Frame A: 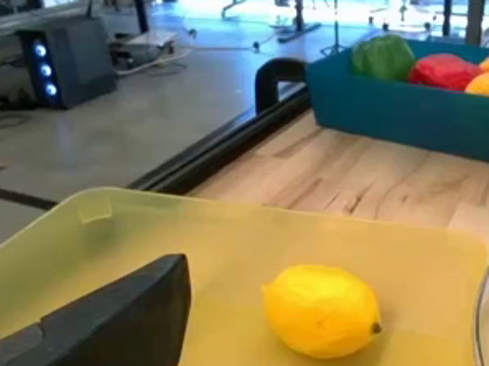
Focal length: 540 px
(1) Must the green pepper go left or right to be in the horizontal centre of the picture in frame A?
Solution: left
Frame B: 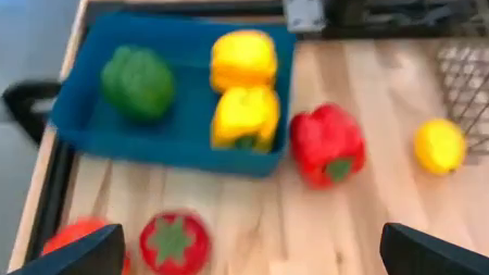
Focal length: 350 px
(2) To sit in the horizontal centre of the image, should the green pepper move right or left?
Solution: right
